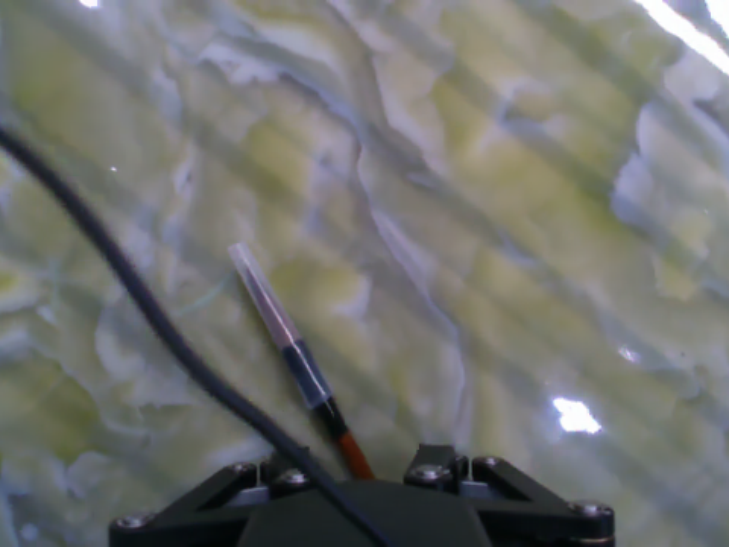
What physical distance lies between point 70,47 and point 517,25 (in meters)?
0.172

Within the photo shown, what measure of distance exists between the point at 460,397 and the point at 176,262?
12.5 centimetres

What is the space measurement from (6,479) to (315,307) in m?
0.139

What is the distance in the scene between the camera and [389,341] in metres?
0.273

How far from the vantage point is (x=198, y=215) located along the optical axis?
0.882 ft

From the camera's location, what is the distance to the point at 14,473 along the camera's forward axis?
275 mm

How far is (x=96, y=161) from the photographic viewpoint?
0.267 m

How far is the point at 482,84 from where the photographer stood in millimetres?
267

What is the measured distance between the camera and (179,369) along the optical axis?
0.897ft

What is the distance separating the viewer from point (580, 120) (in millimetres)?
269

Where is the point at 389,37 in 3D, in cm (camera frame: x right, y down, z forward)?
(1.0, -9.2, 26.6)

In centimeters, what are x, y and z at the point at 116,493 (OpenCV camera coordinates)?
(-9.8, 8.7, 27.6)

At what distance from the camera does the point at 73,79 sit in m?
0.265

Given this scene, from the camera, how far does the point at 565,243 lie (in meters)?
0.272

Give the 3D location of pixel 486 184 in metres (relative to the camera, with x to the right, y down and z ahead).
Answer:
(0.048, -0.035, 0.270)

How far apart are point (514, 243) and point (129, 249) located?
0.151 meters

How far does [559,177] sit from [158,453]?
0.193 m

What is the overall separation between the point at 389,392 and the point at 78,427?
0.405 ft
